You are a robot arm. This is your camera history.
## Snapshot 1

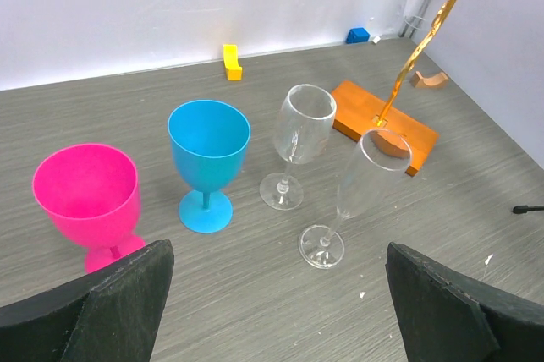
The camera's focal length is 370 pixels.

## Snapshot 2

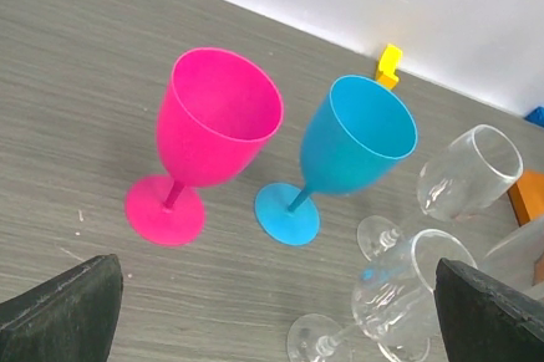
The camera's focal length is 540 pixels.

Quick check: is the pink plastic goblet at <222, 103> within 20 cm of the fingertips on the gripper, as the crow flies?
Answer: no
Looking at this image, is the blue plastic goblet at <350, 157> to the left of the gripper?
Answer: no
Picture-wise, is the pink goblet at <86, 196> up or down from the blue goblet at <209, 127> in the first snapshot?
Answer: down
